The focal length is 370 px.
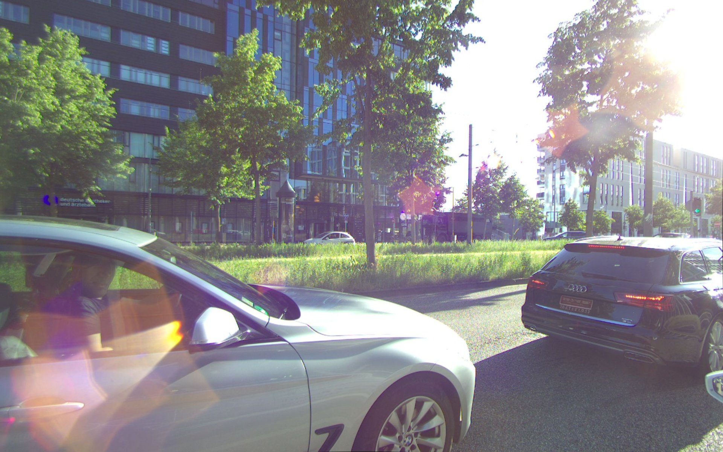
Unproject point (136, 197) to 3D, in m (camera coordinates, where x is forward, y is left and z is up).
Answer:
(37.81, 23.20, 3.02)

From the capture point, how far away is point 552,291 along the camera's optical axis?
435cm

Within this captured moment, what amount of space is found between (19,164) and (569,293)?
29429mm

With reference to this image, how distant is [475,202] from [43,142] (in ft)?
127

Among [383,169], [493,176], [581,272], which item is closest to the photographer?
[581,272]

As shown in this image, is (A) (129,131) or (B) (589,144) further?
(A) (129,131)

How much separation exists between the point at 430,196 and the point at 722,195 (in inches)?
1800

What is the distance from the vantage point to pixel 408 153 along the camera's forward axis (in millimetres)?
23262

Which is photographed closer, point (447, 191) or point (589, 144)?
point (589, 144)

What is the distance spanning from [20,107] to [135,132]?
26.9m

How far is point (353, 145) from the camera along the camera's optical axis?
882 centimetres

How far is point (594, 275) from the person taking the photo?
411 centimetres

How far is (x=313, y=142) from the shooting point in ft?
29.5

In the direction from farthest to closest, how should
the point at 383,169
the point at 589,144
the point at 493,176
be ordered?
the point at 493,176, the point at 383,169, the point at 589,144

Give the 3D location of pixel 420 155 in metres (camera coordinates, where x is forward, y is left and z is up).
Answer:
(23.32, -3.51, 4.41)

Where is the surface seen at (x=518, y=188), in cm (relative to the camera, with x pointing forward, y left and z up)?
(2894, -1203, 304)

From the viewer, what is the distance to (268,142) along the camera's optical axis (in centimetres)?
2018

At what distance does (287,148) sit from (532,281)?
16274 millimetres

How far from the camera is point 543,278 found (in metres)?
4.53

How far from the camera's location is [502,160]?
145 ft

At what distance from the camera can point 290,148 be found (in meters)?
19.1

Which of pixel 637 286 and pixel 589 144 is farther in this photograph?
pixel 589 144

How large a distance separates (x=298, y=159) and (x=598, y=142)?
14.5 m
